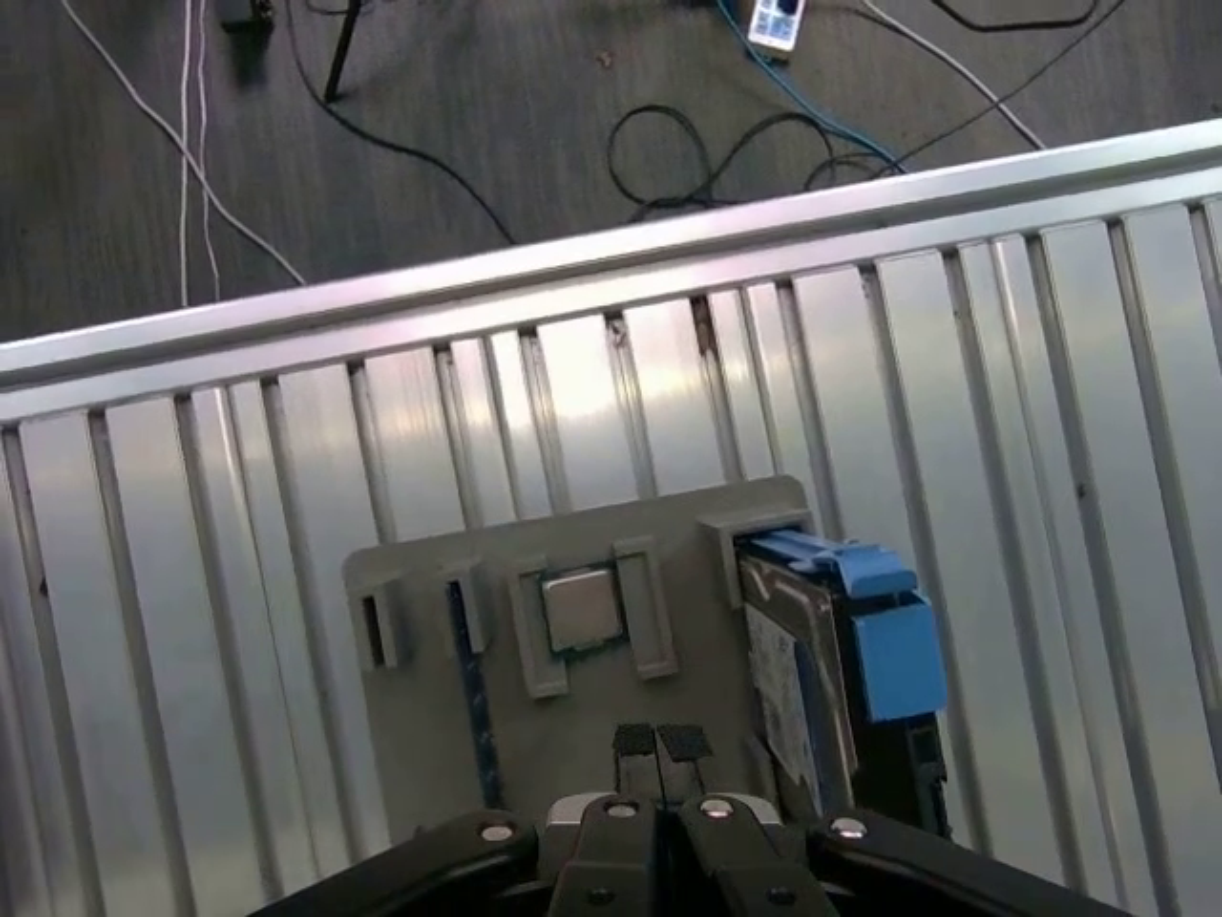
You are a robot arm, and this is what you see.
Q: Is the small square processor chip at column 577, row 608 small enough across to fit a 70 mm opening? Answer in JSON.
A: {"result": true}
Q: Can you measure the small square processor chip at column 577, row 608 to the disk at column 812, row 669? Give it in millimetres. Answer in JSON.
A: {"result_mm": 131}
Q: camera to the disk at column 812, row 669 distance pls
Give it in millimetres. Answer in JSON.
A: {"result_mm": 214}
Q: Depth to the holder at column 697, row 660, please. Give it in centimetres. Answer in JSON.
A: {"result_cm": 33.3}
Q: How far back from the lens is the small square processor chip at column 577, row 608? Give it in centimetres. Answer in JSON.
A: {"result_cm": 32.5}
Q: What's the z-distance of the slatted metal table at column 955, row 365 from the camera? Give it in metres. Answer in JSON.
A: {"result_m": 0.349}
